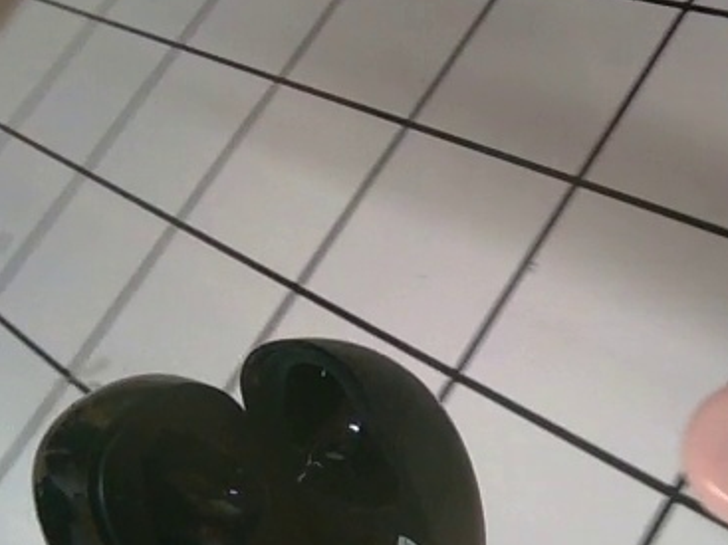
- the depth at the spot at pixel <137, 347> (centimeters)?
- 41.5 cm.
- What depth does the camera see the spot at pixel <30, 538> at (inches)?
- 15.3 in.
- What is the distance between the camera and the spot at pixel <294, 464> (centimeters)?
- 9.0 cm.
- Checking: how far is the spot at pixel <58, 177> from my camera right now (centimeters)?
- 51.7 cm.
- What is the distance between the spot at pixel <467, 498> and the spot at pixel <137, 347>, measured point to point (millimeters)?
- 351 mm.
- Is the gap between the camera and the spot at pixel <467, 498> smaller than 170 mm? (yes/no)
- Yes.
